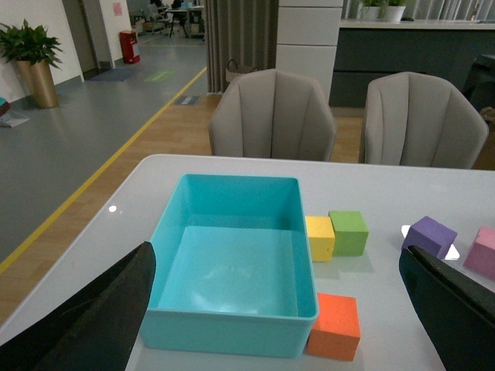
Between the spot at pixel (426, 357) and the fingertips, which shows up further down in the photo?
the spot at pixel (426, 357)
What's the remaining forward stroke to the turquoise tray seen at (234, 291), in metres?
0.278 m
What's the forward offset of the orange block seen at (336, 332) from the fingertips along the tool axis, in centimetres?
16.5 cm
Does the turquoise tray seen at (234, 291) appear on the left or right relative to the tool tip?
left
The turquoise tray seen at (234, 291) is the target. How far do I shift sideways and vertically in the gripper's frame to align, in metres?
0.029 m left / 0.329 m down
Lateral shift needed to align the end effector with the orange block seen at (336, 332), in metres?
0.102 m right
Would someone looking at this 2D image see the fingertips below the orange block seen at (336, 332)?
no
